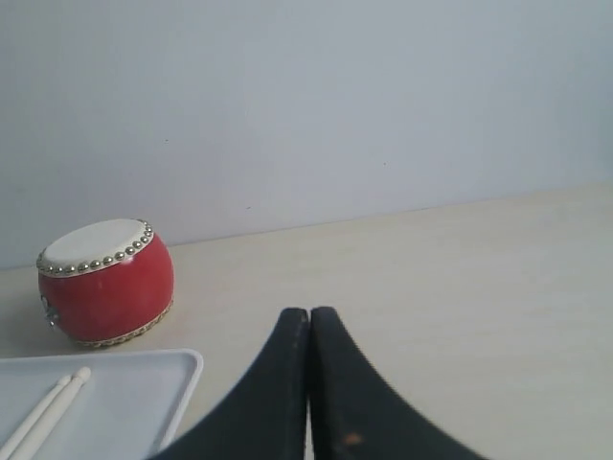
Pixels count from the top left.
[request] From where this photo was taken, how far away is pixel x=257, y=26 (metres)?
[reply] About 0.590 meters.
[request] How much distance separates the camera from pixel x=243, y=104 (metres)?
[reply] Somewhere near 0.634 meters.
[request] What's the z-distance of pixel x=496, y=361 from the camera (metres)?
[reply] I'd say 0.401 meters.
